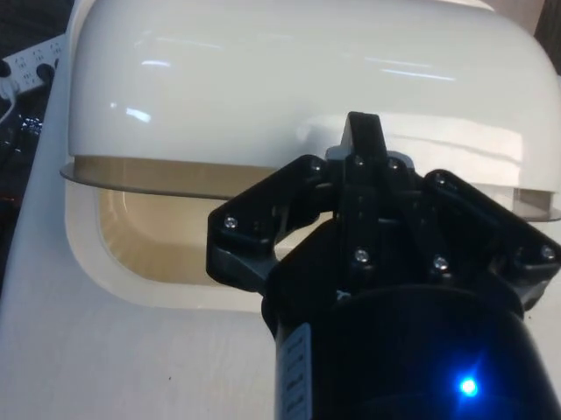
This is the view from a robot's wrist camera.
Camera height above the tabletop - 550 mm
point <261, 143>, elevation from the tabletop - 266 mm
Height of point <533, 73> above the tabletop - 244 mm
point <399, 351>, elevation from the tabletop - 448 mm
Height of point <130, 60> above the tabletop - 253 mm
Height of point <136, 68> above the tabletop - 255 mm
